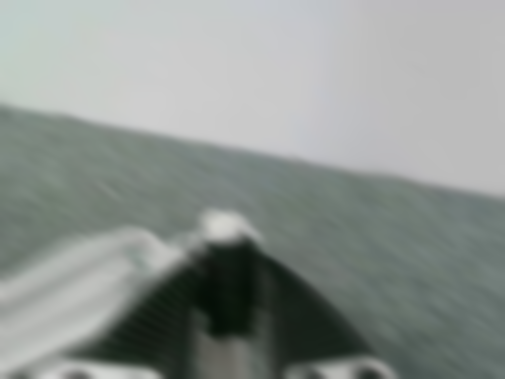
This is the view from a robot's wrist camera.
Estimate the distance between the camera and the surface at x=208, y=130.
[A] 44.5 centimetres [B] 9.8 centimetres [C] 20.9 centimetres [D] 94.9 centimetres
A

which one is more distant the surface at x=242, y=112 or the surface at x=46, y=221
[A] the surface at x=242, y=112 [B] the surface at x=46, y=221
A

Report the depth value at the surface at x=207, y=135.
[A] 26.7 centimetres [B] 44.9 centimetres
B

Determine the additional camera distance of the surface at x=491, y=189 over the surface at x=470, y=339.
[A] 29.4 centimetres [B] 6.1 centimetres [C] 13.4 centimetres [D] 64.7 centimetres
C

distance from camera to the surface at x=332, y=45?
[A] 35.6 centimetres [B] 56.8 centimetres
A

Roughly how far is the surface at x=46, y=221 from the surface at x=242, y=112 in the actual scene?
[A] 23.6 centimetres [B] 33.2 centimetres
A

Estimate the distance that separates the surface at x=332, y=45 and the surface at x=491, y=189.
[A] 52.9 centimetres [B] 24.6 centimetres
B

